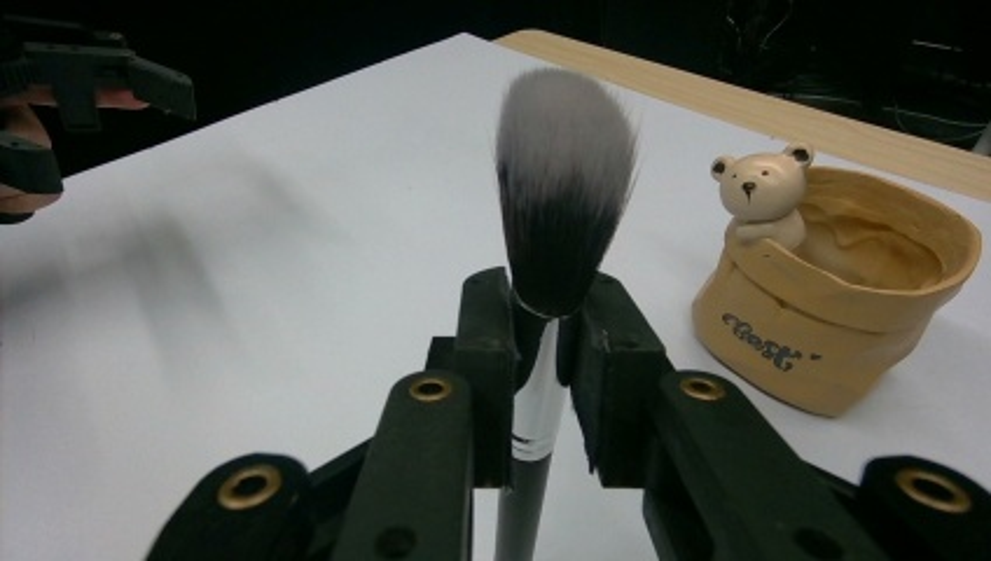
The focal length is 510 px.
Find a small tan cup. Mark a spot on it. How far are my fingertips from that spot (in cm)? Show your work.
Where the fingertips would meet: at (534, 309), depth ≈ 11.2 cm
Small tan cup: at (809, 316), depth ≈ 18.0 cm
Forward = object depth - fingertip depth = 18.0 - 11.2 = 6.8 cm
Right of the fingertips ≈ 10.4 cm
Down from the fingertips ≈ 0.7 cm
Total distance = √(forward² + right² + down²) = √(6.8² + 10.4² + 0.7²) = 12.4 cm
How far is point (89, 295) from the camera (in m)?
0.334
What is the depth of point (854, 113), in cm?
151.5
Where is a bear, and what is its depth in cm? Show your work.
Location: (763, 178)
Opposite edges: (761, 153), (761, 237)
Apparent size = 237 - 153 = 84 px
Actual size ≈ 3.0 cm
Distance = focal length × actual size / apparent size = 510 × 3.0 / 84 = 18.2 cm
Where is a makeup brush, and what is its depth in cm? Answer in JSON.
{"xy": [566, 141], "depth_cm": 6.6}
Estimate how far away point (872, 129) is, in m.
0.404
